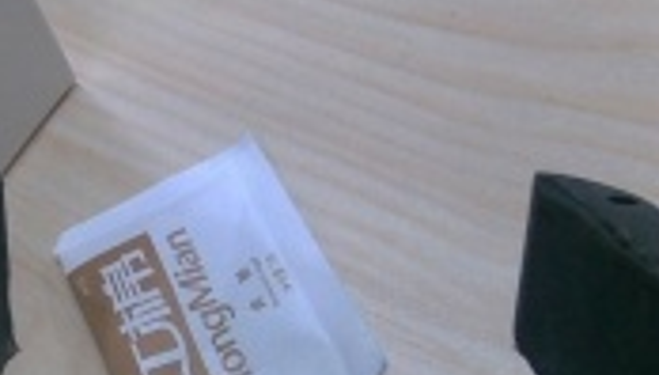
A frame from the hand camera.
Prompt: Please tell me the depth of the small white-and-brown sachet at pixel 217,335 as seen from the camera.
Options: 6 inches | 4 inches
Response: 6 inches

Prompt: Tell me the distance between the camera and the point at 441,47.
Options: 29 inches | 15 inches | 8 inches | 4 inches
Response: 8 inches

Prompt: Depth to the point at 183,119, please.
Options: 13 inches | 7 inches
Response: 7 inches

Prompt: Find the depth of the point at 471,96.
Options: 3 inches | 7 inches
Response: 7 inches

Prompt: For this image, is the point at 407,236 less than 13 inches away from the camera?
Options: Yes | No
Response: Yes

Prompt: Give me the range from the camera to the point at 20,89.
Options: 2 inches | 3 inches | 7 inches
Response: 7 inches

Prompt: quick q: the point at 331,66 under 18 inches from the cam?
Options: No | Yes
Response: Yes

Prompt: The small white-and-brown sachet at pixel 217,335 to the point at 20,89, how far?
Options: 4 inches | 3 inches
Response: 3 inches

